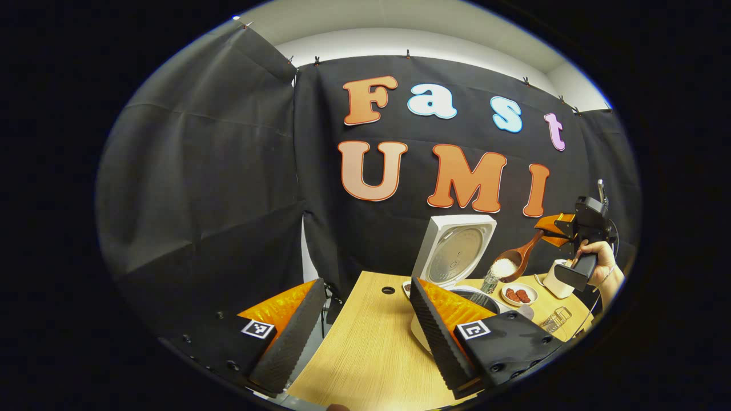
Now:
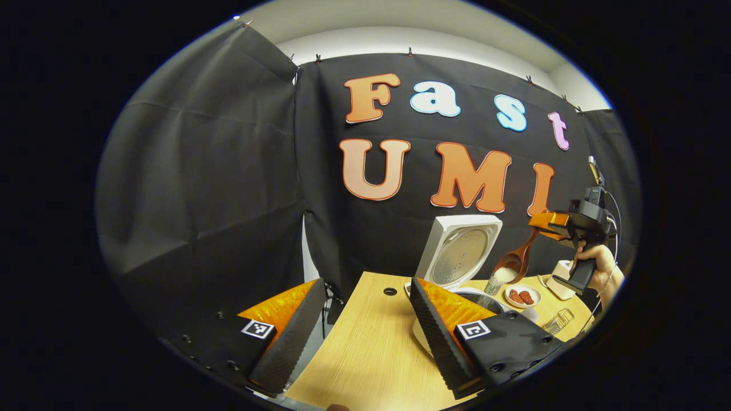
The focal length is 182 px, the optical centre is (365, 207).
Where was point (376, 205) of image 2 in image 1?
[374, 205]
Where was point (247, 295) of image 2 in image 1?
[247, 295]
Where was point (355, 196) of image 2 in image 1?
[353, 197]
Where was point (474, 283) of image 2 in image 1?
[471, 282]
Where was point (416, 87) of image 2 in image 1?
[413, 89]
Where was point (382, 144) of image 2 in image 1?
[380, 145]
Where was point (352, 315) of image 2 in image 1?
[350, 314]
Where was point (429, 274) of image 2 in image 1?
[425, 272]
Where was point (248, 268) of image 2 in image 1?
[249, 267]
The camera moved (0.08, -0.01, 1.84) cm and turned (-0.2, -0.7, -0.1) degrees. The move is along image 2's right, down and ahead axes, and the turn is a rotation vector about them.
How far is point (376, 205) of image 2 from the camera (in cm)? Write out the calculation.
Same point in image 1: (374, 205)
Lens distortion: small
Without the rotation = (374, 205) rotated by (0.2, 0.7, 0.1) degrees = (376, 204)
Disparity in y = 204 - 205 = -1 px, too small to triangulate
Depth ≈ 86.1 cm
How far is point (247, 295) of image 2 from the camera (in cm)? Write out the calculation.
Same point in image 1: (247, 295)
Lens distortion: too large to triangulate
Depth ≈ 51.5 cm
